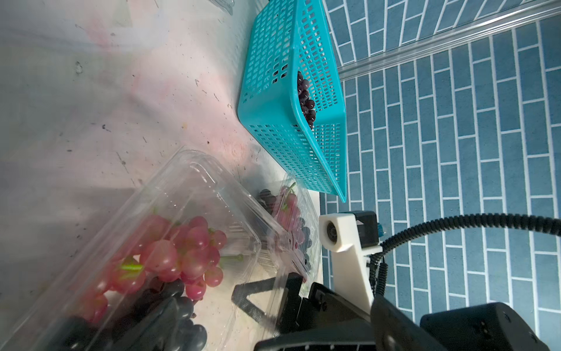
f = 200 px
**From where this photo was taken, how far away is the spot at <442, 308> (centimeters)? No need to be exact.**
I'd say 56 centimeters.

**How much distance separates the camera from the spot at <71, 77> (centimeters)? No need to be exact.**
The depth is 13 centimeters.

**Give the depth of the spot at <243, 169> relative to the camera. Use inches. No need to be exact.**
Close to 11 inches.

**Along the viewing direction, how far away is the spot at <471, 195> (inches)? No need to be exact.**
The spot at <471, 195> sits about 21 inches away.

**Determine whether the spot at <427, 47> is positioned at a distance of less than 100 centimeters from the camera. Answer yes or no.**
Yes.

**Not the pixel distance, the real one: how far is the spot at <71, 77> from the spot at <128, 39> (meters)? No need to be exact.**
~0.06 meters

